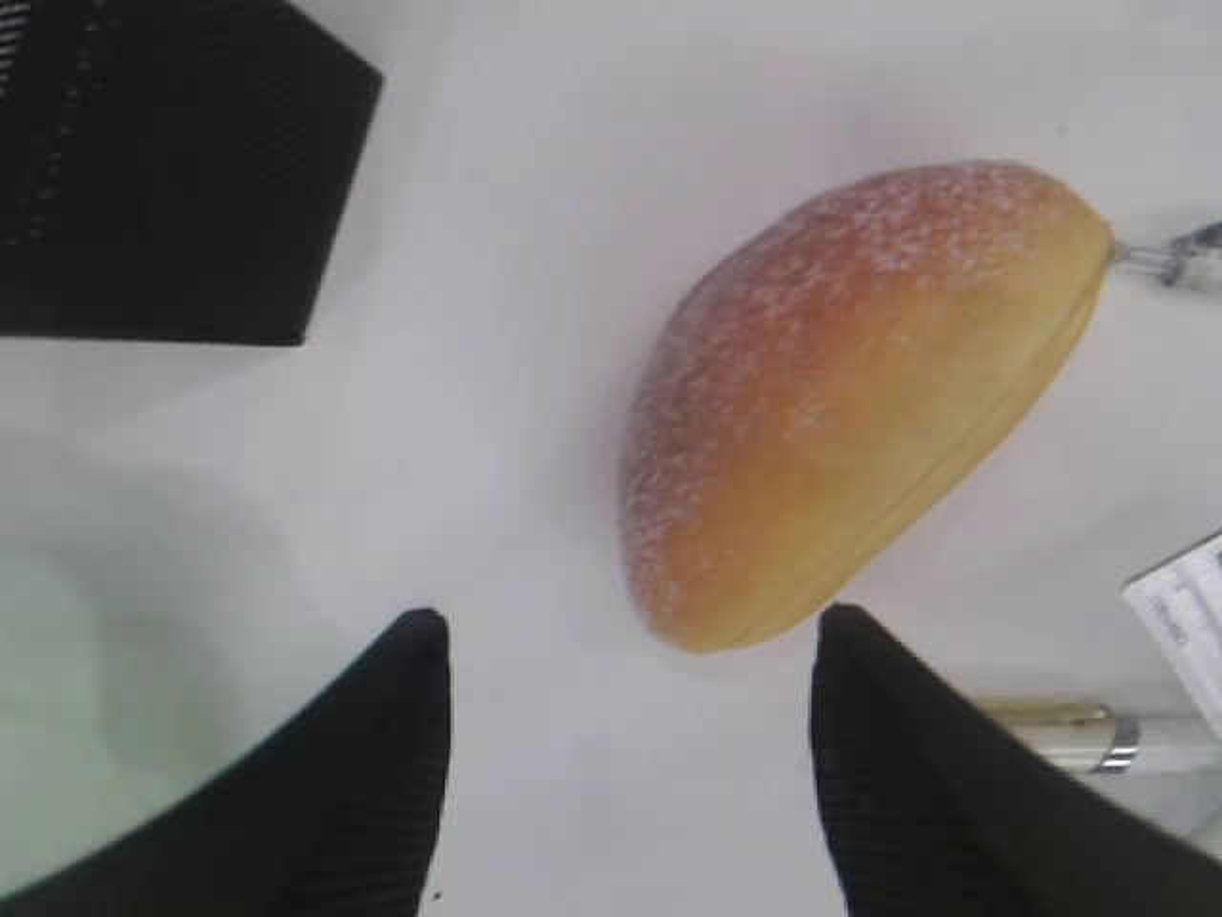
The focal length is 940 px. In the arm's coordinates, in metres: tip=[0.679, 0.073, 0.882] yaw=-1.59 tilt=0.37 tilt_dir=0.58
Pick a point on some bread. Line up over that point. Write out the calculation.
Bread: at (860, 354)
Where the gripper would land: (701, 559)
Offset right in the picture ≈ 0.030 m
Offset up in the picture ≈ 0.043 m
Picture right, in the arm's axes = (cos(yaw), sin(yaw)) = (cos(-1.59), sin(-1.59)) = (-0.019, -1.000)
Picture up, in the arm's axes = (-sin(yaw), cos(yaw)) = (1.000, -0.019)
Move = offset right × picture right + offset up × picture up = 0.030 × (-0.019, -1.000) + 0.043 × (1.000, -0.019) = (0.042, -0.031) m
New position = tip + move = (0.679, 0.073) + (0.042, -0.031) = (0.721, 0.042) m
Distance to move = √(0.042² + (-0.031)²) = 0.052 m
Lined up to begin with (within 0.02 m)? 0.052 ≥ 0.02, so no
